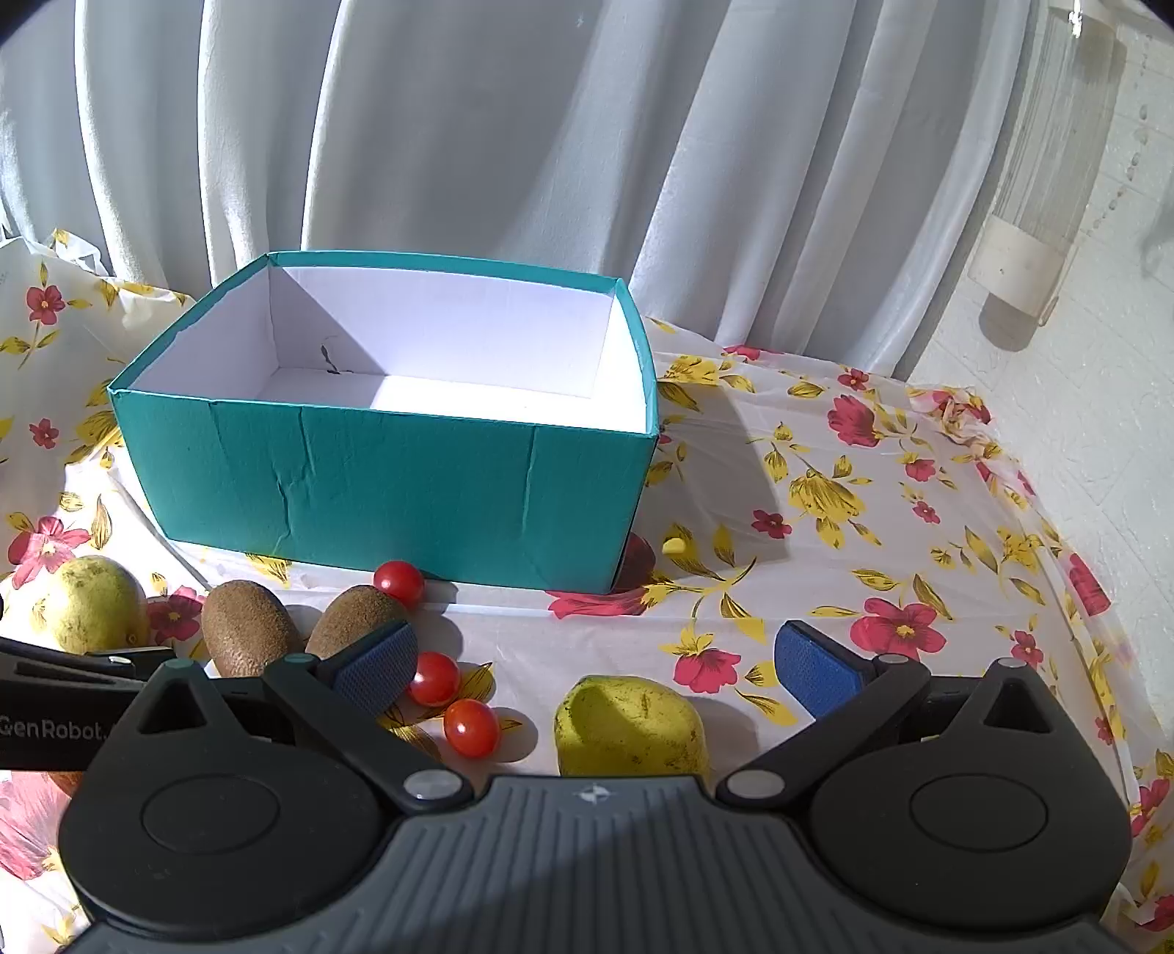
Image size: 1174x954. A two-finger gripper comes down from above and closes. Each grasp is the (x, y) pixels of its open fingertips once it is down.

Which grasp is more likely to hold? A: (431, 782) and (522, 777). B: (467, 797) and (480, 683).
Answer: B

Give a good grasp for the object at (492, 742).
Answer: [[422, 736], [523, 739]]

